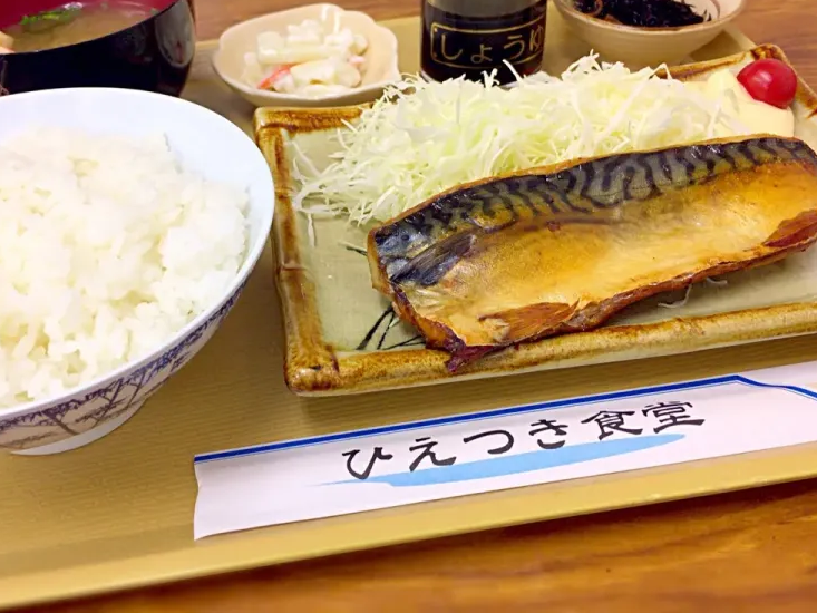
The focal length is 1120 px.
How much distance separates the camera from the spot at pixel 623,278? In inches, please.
Depth: 14.5 in.
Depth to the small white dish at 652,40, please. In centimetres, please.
Around 46.9 cm.
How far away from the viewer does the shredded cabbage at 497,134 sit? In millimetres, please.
Approximately 425 mm.
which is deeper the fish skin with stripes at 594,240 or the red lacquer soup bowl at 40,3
Looks like the red lacquer soup bowl.
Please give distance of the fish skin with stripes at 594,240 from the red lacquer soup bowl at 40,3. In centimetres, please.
~25.9 cm
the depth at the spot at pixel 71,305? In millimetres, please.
Somewhere near 327 mm.
